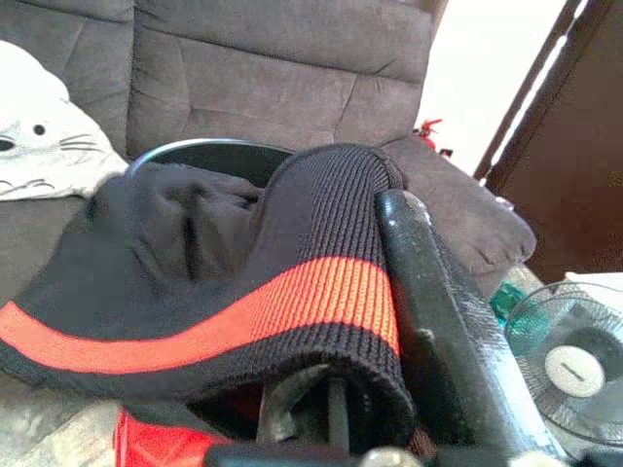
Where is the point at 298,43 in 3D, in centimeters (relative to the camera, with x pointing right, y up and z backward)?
(-3.9, 51.7, -109.2)

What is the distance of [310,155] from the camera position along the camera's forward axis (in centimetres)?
12.1

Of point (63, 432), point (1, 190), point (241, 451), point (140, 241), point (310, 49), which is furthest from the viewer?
point (310, 49)

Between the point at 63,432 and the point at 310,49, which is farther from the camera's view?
the point at 310,49

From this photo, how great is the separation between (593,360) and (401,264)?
3.237 feet

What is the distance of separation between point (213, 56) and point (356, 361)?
3.631 ft

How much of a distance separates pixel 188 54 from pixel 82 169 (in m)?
0.433

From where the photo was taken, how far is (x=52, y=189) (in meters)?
0.744

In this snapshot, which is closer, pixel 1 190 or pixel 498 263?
pixel 1 190

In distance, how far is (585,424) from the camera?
0.906 m

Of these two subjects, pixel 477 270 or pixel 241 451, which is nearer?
pixel 241 451

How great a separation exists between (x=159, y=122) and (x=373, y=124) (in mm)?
620

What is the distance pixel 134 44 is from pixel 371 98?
66.5cm

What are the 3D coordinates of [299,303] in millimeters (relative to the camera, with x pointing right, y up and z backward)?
(-2, -12, -65)

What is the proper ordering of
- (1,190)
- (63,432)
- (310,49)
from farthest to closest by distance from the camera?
1. (310,49)
2. (63,432)
3. (1,190)

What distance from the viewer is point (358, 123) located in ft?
3.947

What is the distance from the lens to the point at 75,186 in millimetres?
768

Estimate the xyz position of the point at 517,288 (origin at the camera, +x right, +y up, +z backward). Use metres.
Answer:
(0.654, -0.188, -1.257)

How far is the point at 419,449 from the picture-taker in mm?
69

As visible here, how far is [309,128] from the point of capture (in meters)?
1.147

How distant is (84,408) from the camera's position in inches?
34.36

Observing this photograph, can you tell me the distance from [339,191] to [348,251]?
0.073 ft

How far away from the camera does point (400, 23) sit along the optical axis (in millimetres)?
1185
